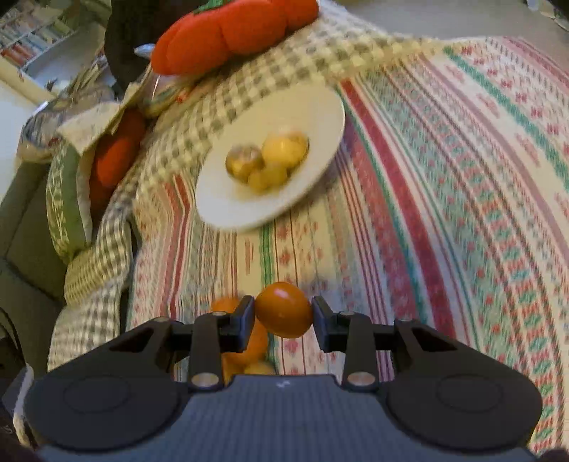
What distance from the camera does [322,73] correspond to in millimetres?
281

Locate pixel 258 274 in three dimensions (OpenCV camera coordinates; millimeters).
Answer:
(-24, 31, 253)

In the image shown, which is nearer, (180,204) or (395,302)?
(395,302)

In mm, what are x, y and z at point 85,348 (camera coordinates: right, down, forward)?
(-340, 183, 334)

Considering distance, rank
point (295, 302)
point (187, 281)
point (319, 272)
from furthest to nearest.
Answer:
point (187, 281) → point (319, 272) → point (295, 302)

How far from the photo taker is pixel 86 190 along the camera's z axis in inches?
17.98

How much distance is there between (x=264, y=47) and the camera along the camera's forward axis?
0.347 metres

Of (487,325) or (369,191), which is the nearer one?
(487,325)

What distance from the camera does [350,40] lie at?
0.260m

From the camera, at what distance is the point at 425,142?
0.206 meters

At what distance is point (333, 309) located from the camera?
0.635 ft

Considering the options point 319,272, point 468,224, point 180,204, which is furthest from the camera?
point 180,204

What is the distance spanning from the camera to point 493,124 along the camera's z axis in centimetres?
16.5

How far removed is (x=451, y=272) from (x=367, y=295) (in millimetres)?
64

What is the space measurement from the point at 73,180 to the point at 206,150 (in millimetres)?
337

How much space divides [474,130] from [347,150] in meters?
0.133

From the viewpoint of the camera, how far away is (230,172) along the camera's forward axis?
0.923 ft

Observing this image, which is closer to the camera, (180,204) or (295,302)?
(295,302)

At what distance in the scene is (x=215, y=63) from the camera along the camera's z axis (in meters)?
0.355

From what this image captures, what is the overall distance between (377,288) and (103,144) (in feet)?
2.032

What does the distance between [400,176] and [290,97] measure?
0.168m

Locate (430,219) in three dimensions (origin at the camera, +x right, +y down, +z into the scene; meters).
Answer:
(0.113, -0.017, 0.179)

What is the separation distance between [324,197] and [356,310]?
11.1 centimetres
